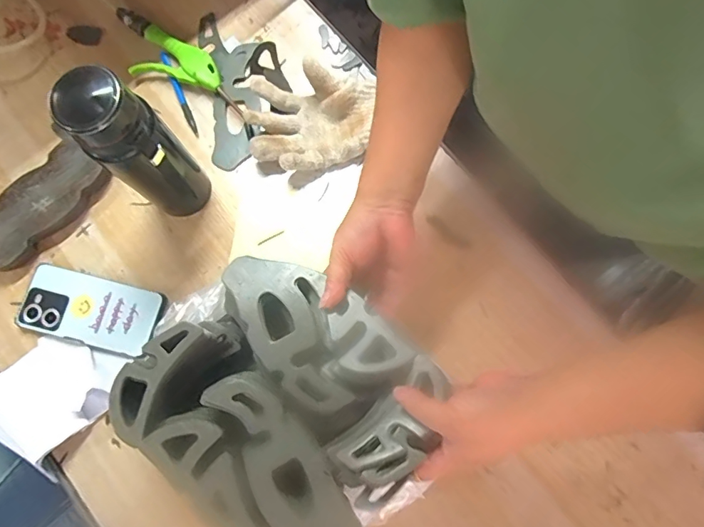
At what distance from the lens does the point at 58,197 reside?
0.58 m

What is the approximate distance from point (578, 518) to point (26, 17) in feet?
3.21

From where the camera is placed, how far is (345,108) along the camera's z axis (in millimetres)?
606

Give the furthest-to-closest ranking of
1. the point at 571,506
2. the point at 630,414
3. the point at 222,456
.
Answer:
1. the point at 571,506
2. the point at 222,456
3. the point at 630,414

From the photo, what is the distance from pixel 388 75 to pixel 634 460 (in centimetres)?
50.2

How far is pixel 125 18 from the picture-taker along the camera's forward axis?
2.075 feet

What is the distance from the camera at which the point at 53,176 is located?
1.928ft

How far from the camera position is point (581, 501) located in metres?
0.54

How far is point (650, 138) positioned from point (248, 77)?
1.720 ft

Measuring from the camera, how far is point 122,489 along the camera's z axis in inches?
21.60

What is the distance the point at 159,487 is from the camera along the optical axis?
0.55 metres

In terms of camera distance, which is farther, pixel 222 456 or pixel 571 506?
pixel 571 506

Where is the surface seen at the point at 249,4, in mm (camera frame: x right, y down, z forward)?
(-144, -365, 660)

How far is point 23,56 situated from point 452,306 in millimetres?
674

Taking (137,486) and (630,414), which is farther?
(137,486)

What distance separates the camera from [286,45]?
653mm

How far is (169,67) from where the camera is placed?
2.062ft

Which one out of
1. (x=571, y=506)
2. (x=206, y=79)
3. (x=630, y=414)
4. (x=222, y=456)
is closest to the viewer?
(x=630, y=414)

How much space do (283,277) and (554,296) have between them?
363 millimetres

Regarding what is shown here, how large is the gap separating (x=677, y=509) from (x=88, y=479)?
675 mm

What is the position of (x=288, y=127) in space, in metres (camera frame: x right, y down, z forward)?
(-0.081, -0.172, 0.593)

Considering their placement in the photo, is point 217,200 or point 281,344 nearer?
point 281,344

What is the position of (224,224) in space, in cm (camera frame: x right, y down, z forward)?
(-16.2, -4.9, 59.7)
